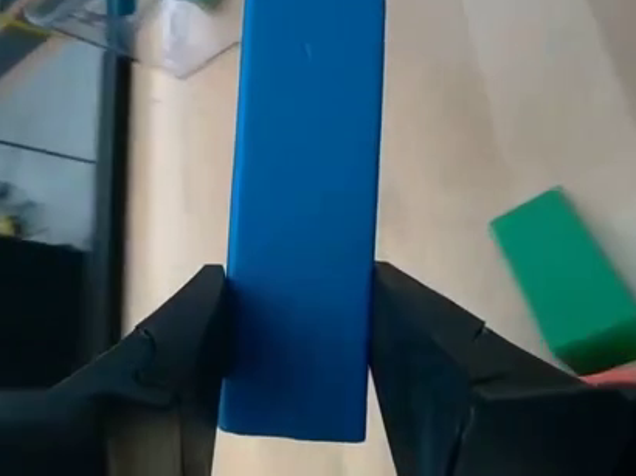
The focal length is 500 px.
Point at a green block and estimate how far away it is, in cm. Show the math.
Position in the image: (570, 282)
Edges: (531, 311), (611, 265)
Span in pixels = √((611 − 531)² + (311 − 265)²) = 92 px
Actual span ≈ 2.9 cm
Distance from the camera = focal length × actual span / span in pixels = 500 × 2.9 / 92 = 15.8 cm
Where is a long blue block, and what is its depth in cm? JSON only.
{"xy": [303, 183], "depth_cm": 9.6}
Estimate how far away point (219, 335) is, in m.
0.08
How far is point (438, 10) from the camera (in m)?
0.24
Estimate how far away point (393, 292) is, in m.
0.09
